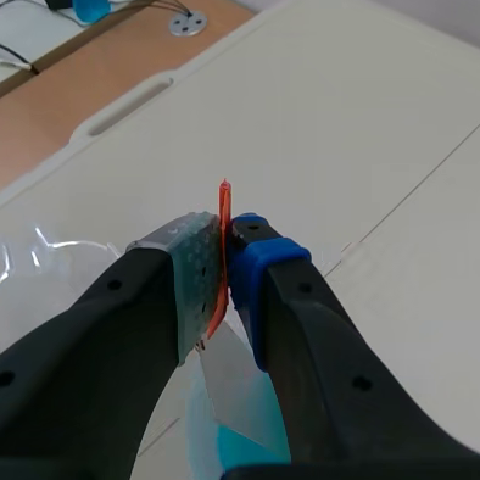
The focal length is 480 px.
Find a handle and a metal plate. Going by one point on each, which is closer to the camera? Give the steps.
Handle: at (150, 88), depth ~ 49.9 cm
Metal plate: at (183, 24), depth ~ 90.5 cm
Compare the depths: 49.9 < 90.5
Closer: handle
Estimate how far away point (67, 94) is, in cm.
83.8
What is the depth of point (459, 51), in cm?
46.1
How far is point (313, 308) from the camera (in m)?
0.082
